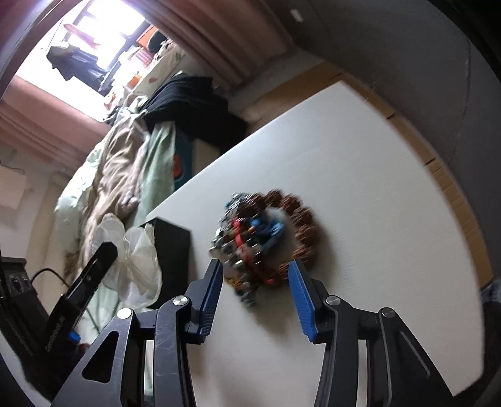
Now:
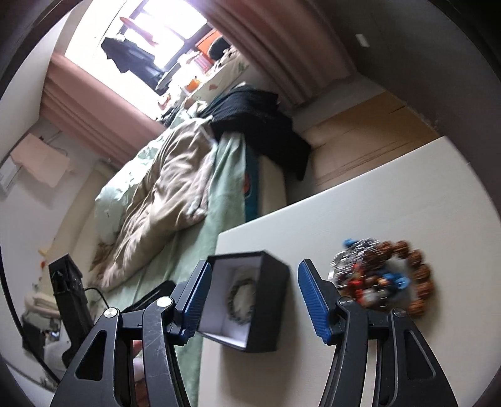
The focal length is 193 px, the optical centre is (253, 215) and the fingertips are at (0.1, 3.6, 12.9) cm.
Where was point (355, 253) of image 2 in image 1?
[233, 208]
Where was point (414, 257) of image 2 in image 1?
[285, 203]
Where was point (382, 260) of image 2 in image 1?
[258, 210]
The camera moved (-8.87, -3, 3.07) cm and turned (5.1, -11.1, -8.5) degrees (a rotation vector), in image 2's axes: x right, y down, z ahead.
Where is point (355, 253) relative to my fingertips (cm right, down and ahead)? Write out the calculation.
Match in image 1: (233, 208)
Lens distortion: too large to triangulate
Depth ≈ 17.6 cm
Right of the camera ≈ 10.4 cm
Down from the camera ≈ 3.9 cm
From the fingertips = (right, down, depth) − fingertips = (10.4, 3.9, 17.6) − (0.1, 3.6, 12.9) = (10.3, 0.3, 4.7) cm
Between the fingers? no
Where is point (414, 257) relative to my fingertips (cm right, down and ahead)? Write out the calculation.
Match in image 1: (285, 203)
Lens distortion: too large to triangulate
Depth ≈ 12.8 cm
Right of the camera ≈ 14.8 cm
Down from the camera ≈ 3.9 cm
From the fingertips = (right, down, depth) − fingertips = (14.8, 3.9, 12.8) − (0.1, 3.6, 12.9) = (14.7, 0.3, -0.1) cm
Between the fingers? no
